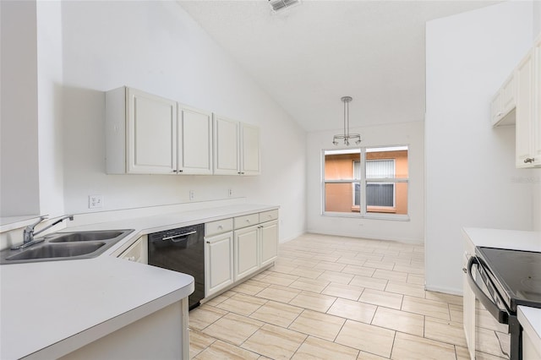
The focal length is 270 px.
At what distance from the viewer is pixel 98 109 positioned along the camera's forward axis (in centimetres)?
249

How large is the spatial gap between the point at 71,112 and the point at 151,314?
2.16m

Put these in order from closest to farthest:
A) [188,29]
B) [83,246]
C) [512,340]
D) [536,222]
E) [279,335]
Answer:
1. [512,340]
2. [83,246]
3. [279,335]
4. [536,222]
5. [188,29]

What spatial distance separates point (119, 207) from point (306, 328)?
2.08 metres

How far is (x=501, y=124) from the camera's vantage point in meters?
2.77

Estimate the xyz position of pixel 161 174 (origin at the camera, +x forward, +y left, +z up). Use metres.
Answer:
(2.79, 1.13, 0.06)

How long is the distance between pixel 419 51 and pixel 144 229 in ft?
12.9

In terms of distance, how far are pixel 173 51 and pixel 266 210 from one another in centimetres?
231

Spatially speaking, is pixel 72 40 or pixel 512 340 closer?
pixel 512 340

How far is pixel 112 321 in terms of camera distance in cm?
77

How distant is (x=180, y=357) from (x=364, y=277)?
310 cm

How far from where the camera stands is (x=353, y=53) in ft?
12.5

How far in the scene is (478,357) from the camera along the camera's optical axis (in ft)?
4.82

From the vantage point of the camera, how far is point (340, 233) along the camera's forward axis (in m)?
6.26

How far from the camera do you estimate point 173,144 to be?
278 centimetres

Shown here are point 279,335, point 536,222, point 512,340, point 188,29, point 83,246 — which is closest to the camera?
point 512,340

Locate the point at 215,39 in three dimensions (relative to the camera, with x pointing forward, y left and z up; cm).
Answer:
(387, 79, 200)

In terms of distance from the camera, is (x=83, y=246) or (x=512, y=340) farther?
(x=83, y=246)

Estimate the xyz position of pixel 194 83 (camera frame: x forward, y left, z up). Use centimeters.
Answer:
(355, 99, 126)

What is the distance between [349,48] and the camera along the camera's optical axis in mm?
3750

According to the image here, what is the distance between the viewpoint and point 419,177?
545cm

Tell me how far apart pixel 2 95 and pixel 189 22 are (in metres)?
2.35

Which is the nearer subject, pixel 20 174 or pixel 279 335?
pixel 20 174
